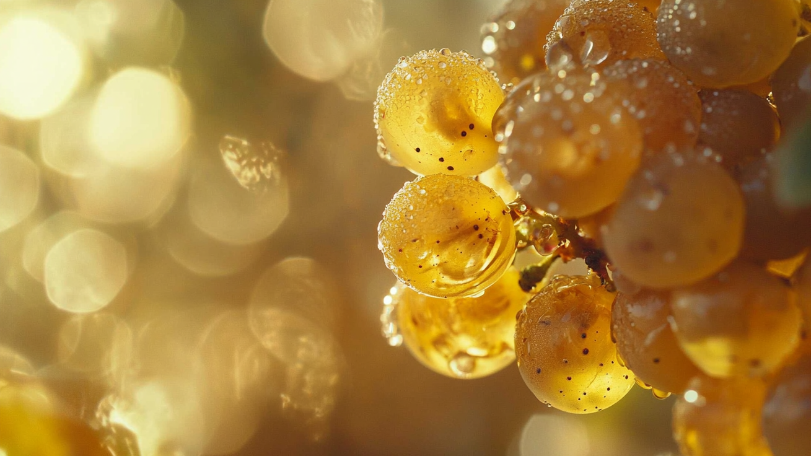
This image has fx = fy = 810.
What's the distance to the yellow grape seen at column 567, row 142 from the camera position? (Unit: metres) A rough figure will do. Answer in JSON.
=> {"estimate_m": 0.09}
Compared to 0.03 metres, is the yellow grape seen at column 567, row 142 wider? Answer in JSON.
=> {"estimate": false}
